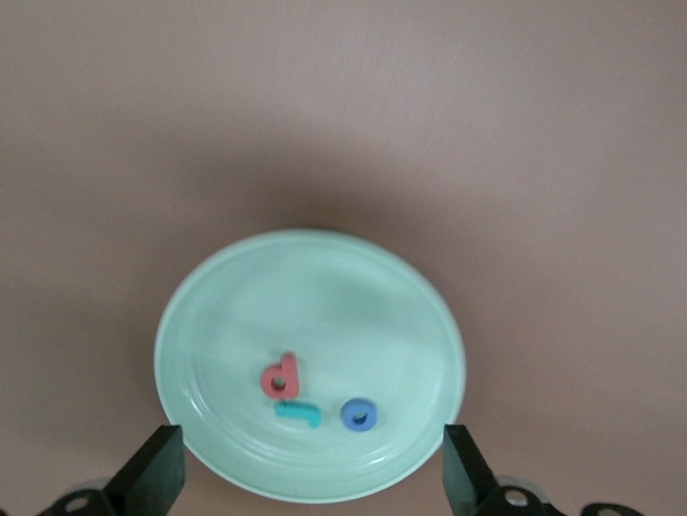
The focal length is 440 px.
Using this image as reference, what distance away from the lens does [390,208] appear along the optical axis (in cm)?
27.2

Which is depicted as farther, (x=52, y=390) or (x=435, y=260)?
(x=52, y=390)

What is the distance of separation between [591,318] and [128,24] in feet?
1.096

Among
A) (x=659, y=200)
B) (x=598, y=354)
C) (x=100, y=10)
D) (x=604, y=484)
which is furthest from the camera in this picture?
(x=604, y=484)

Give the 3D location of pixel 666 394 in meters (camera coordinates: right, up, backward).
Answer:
(0.227, -0.096, -0.304)

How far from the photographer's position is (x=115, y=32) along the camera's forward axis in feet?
0.806

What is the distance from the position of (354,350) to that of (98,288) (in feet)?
0.575

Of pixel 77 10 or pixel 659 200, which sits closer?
pixel 77 10

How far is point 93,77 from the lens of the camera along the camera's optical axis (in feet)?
0.829

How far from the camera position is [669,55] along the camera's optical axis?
246mm

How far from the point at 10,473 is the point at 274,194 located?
11.92 inches

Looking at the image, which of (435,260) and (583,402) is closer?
(435,260)

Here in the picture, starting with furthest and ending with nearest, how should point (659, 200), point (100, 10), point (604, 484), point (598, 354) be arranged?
point (604, 484) > point (598, 354) > point (659, 200) > point (100, 10)

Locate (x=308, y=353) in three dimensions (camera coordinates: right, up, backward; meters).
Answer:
(-0.023, -0.065, -0.296)

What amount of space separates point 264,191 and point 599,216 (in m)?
0.207

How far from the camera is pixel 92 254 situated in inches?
11.11

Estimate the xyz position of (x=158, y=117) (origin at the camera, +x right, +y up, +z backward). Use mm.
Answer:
(-109, 82, -258)

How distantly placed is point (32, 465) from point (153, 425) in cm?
10.5

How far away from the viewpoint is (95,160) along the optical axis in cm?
26.6

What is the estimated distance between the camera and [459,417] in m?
0.313

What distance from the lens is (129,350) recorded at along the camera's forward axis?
0.990 feet

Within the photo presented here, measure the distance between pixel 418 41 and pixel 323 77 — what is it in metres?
0.056

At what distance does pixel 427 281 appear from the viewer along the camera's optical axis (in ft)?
0.935
